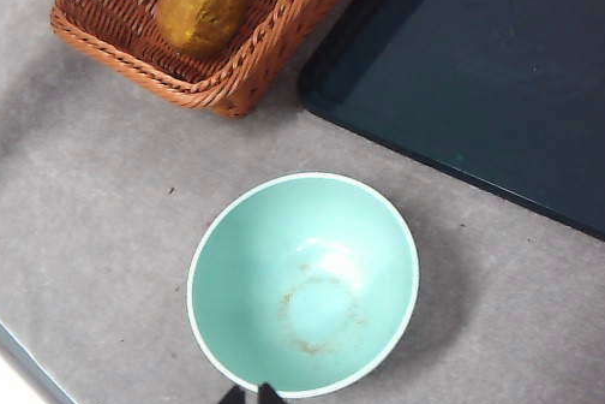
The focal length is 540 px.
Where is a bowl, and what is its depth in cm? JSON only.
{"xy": [301, 284], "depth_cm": 32.8}
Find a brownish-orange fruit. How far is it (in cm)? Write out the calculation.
Location: (201, 15)
Edge pixels: (156, 22), (241, 22)
Apparent size = 241 - 156 = 85 px
True size ≈ 6.3 cm
Distance = focal length × true size / apparent size = 540 × 6.3 / 85 = 40.0 cm
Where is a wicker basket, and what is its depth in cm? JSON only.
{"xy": [216, 77], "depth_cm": 32.9}
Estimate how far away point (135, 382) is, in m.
0.35
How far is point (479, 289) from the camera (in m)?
0.30
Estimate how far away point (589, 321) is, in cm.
27.1
